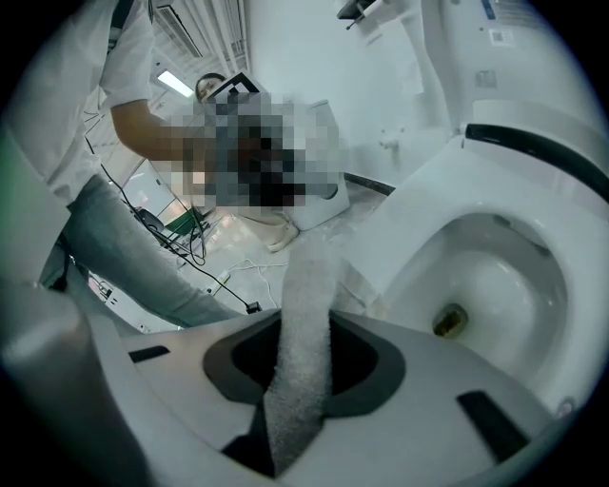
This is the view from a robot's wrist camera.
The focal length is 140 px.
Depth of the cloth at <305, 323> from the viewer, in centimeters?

I'd say 7.7 centimeters.

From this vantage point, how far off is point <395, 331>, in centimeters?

Maybe 6.3 centimeters.

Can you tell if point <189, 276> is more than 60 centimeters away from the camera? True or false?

true

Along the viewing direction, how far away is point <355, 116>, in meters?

Looks like 0.757 meters.

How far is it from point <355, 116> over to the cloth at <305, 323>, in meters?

Best guess: 1.159 meters.

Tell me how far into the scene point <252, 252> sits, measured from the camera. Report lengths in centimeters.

Roughly 111.3 centimeters.

